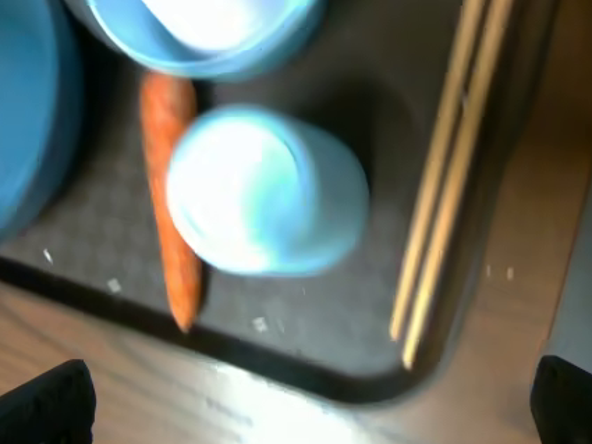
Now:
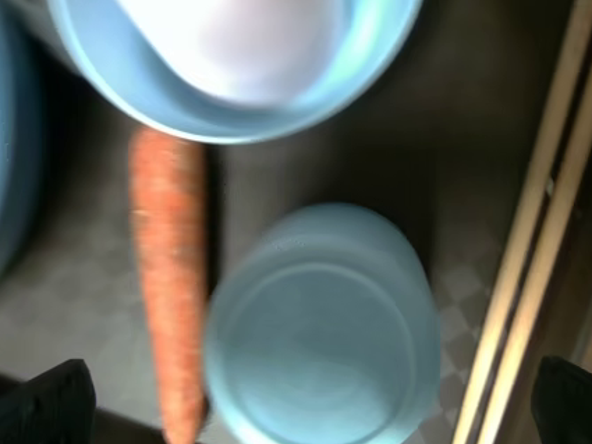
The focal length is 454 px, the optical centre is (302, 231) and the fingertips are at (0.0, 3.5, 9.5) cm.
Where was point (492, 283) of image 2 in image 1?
[417, 180]
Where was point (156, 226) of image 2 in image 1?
[159, 146]
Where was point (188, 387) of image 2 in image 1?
[186, 269]
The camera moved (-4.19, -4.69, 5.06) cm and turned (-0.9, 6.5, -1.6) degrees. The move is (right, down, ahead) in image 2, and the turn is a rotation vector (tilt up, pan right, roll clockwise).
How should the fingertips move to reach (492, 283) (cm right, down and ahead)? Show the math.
Same point in image 1: (417, 180)
Lens distortion: small
Corrected for the turn = (417, 180) rotated by (0.9, -6.5, 1.6) degrees = (365, 176)
Shift in x = 365 - 492 = -127 px
Pixels from centre = 365 - 302 = 63 px
Depth = (focal length · move right - pixels from centre · move ahead) / shift = (454 · (-4.19) - 63 · 5.06) / (-127) = (-1902.26 - 318.78) / (-127) = -2221.04 / (-127) = 17.5 cm
Right of the camera = (x - centre x) · depth / focal length = (492 - 302) · 17.5 / 454 = 7.3 cm
Down from the camera = (y - centre y) · depth / focal length = (283 - 231) · 17.5 / 454 = 2.0 cm
From the fingertips = (right, down, depth) - fingertips = (7.3, 2.0, 17.5) - (0.0, 3.5, 9.5) = (7.3, -1.5, 8.0) cm
Between the fingers? no
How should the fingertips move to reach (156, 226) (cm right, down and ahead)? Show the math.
Same point in image 1: (159, 146)
Lens distortion: small
Corrected for the turn = (159, 146) rotated by (0.9, -6.5, 1.6) degrees = (102, 130)
Shift in y = 130 - 226 = -96 px
Pixels from centre = 130 - 231 = -101 px
Depth = (focal length · move down - pixels from centre · move ahead) / shift = (454 · (-4.69) - (-101) · 5.06) / (-96) = (-2129.26 - (-511.06)) / (-96) = -1618.2 / (-96) = 16.9 cm
Right of the camera = (x - centre x) · depth / focal length = (156 - 302) · 16.9 / 454 = -5.4 cm
Down from the camera = (y - centre y) · depth / focal length = (226 - 231) · 16.9 / 454 = -0.2 cm
From the fingertips = (right, down, depth) - fingertips = (-5.4, -0.2, 16.9) - (0.0, 3.5, 9.5) = (-5.4, -3.7, 7.4) cm
Between the fingers? no
